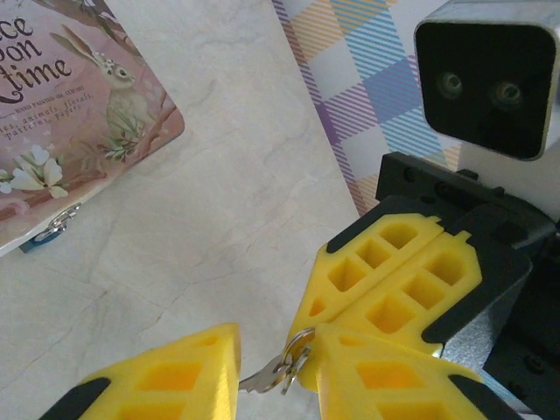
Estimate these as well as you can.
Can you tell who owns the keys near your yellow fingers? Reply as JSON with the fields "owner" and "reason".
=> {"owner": null, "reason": "The photo doesn't show who the keys belong to."}
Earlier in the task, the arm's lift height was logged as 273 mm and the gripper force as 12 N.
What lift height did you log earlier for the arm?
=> 273 mm
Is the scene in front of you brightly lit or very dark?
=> Fairly brightly lit
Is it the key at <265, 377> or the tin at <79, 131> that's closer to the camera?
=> Of the key at <265, 377> and the tin at <79, 131>, the camera is closer to the key.
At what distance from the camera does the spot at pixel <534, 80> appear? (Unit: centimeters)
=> From where the picture was taken, the spot at pixel <534, 80> is about 8.8 centimeters away.
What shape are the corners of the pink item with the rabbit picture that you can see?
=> The corner in view is rounded.
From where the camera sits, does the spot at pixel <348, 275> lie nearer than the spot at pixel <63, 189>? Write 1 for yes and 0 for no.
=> 1
